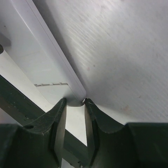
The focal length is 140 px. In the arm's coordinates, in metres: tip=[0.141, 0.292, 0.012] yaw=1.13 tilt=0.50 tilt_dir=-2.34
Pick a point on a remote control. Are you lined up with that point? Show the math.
Remote control: at (26, 52)
Going straight down, the gripper lands at: (75, 100)
Gap right in the picture ≈ -0.041 m
Gap up in the picture ≈ 0.054 m
Picture right, in the arm's axes = (cos(yaw), sin(yaw)) = (cos(1.13), sin(1.13)) = (0.427, 0.904)
Picture up, in the arm's axes = (-sin(yaw), cos(yaw)) = (-0.904, 0.427)
Move = gap right × picture right + gap up × picture up = -0.041 × (0.427, 0.904) + 0.054 × (-0.904, 0.427) = (-0.066, -0.014) m
New position = tip + move = (0.141, 0.292) + (-0.066, -0.014) = (0.075, 0.278) m
Distance to move = √((-0.066)² + (-0.014)²) = 0.067 m
Lined up (within 0.02 m)? 0.067 ≥ 0.02, so no
